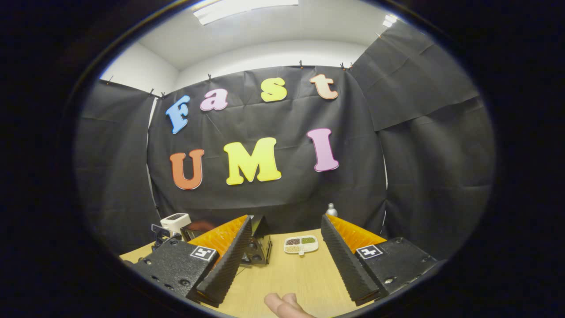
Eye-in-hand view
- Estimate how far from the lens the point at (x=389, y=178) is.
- 0.747 meters
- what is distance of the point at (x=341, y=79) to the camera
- 0.900 meters
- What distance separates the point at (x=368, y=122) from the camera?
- 0.853 meters
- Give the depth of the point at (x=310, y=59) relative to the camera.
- 0.982 meters
